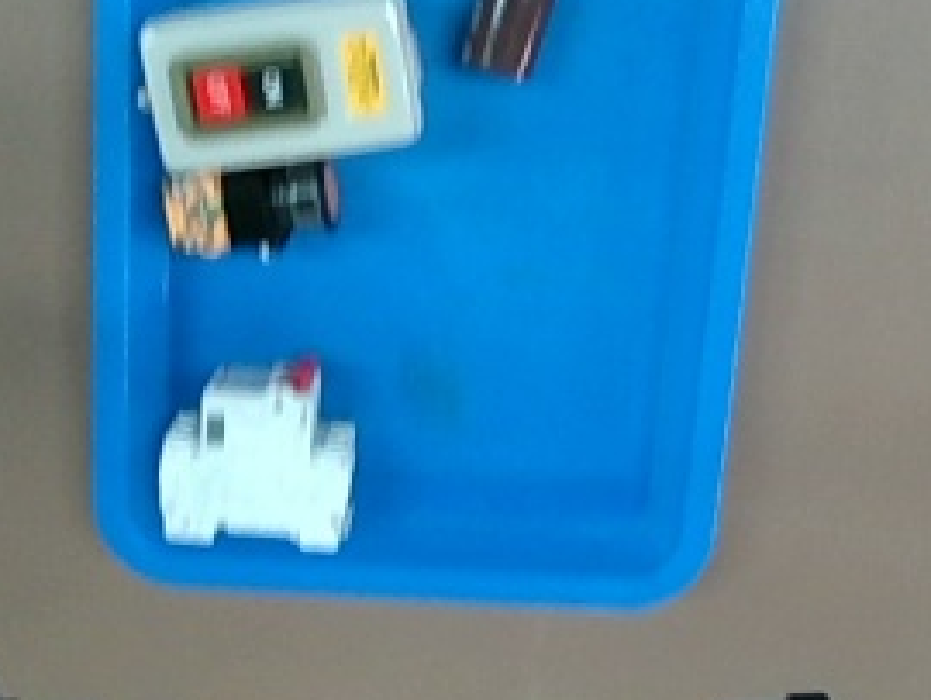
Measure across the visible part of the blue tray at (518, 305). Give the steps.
Physical size: about 26.1 cm
Opposite edges: (98, 171), (751, 216)
Apparent size = sqrt((751 - 98)^2 + (216 - 171)^2) = 655 px
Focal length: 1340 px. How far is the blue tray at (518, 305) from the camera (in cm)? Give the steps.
Depth = focal length * physical size / apparent size = 1340 * 26.1 / 655 = 53.4 cm
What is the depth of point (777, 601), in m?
0.61
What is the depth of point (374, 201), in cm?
56.3
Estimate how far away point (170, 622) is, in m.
0.61
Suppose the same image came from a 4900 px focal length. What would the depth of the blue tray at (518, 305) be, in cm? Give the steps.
Depth = focal length * physical size / apparent size = 4900 * 26.1 / 655 = 195.3 cm
